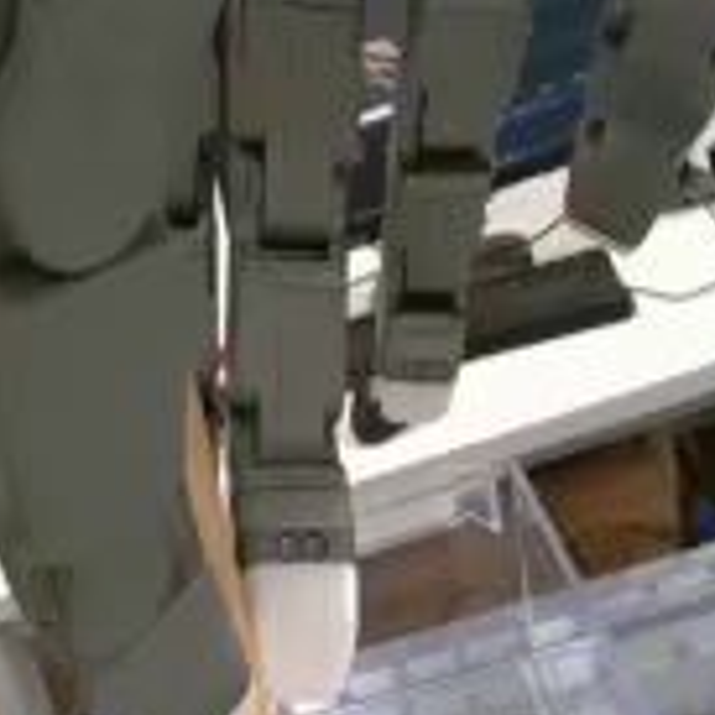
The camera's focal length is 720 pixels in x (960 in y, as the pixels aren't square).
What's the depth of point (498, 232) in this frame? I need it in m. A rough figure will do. Somewhere near 1.05 m.
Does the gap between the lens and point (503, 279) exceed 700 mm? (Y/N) Y
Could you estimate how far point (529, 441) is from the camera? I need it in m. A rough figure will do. Somewhere near 0.58 m.
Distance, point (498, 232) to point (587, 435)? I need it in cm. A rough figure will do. The distance is about 49 cm.
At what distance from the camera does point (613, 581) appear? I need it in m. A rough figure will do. About 0.28 m.
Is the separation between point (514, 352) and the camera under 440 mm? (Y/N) N
